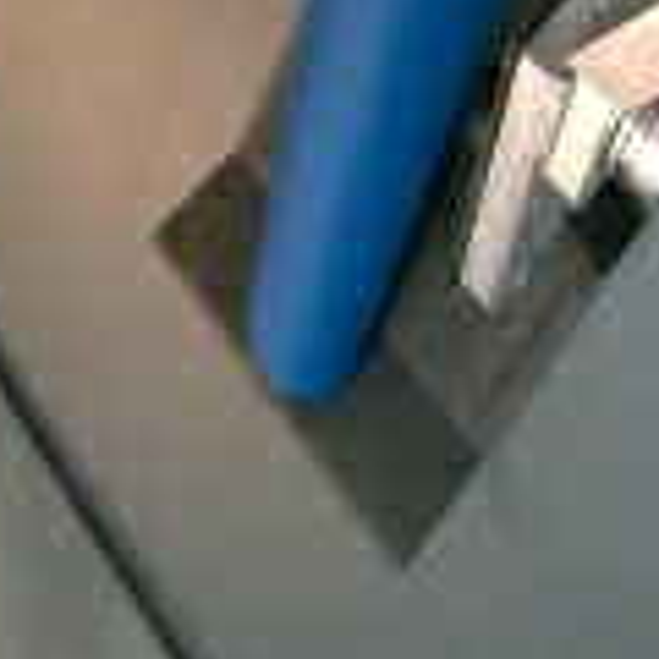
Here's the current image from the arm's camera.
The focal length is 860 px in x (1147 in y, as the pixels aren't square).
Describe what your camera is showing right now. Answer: A blue, round-tipped rod-like object extends down from the top of a blurry close-up, in front of a dark, angular recess or plate in a smooth grey surface. Pale, angular metallic parts are at the upper right, and a dark line crosses the lower left corner.
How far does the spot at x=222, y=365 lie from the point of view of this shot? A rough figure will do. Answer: 34 cm
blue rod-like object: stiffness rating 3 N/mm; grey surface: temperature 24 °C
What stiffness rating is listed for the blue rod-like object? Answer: 3 N/mm
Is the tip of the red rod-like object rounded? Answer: It's rounded, but the object is blue.
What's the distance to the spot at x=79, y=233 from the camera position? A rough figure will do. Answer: 36 cm
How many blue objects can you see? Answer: There is one blue object in view.
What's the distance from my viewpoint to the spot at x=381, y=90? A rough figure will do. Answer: 18 cm
